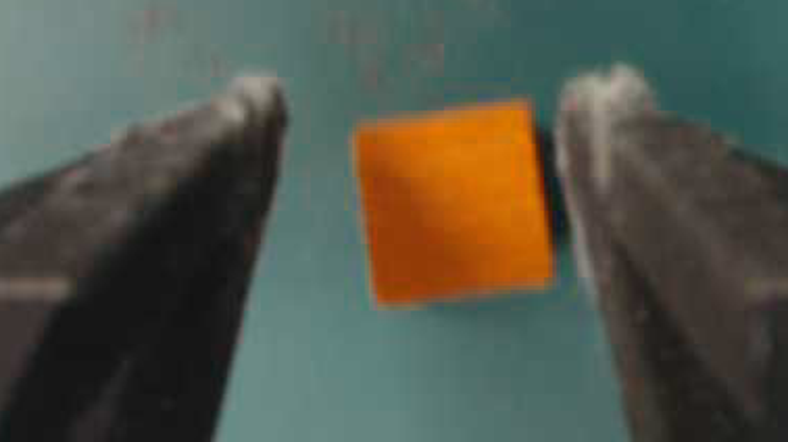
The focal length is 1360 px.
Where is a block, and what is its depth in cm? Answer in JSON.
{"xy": [453, 203], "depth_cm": 18.7}
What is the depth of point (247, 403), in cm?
19.4
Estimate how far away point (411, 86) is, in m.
0.20
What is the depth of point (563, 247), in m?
0.20
